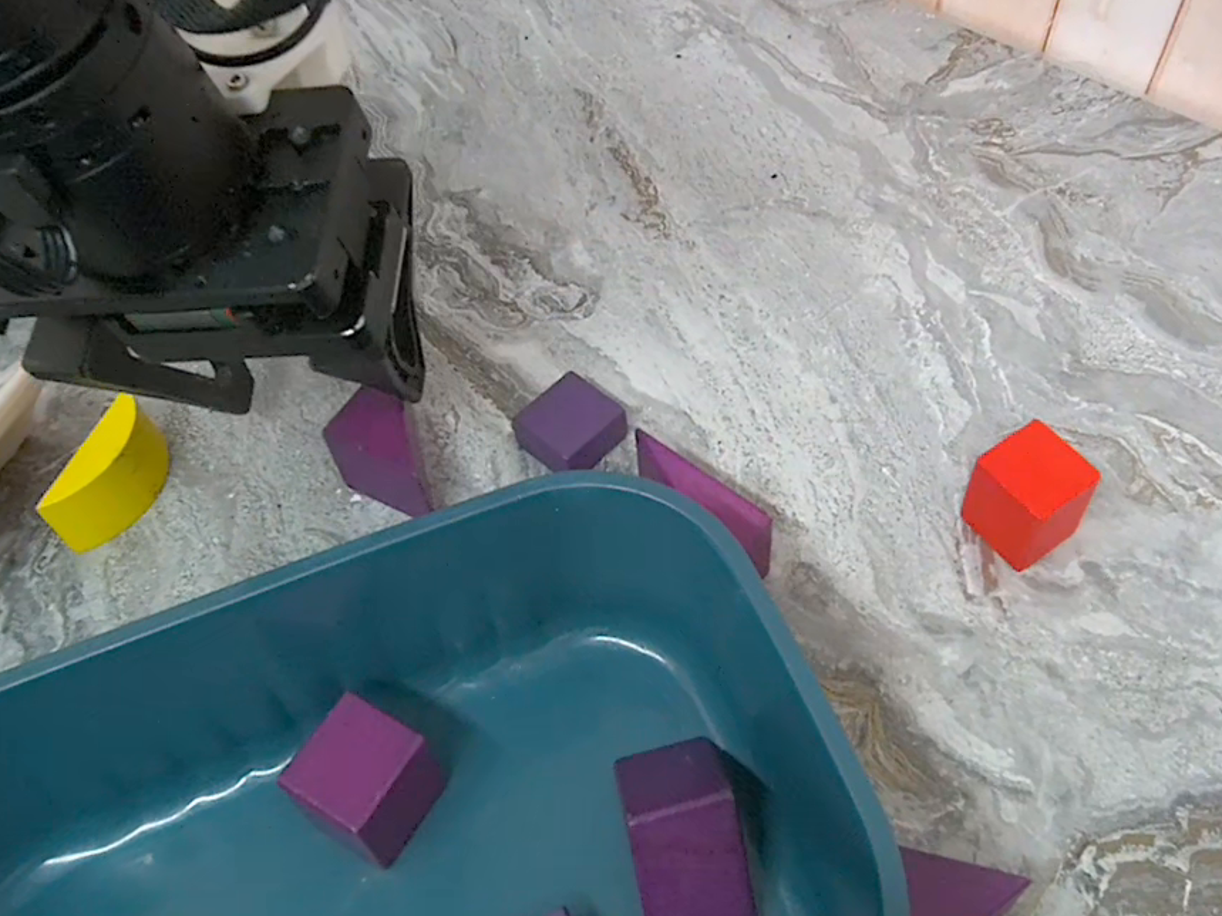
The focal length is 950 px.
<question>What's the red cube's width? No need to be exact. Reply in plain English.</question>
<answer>Something like 0.04 m.</answer>
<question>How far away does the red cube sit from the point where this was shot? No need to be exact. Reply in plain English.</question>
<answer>It's about 0.32 m away.</answer>
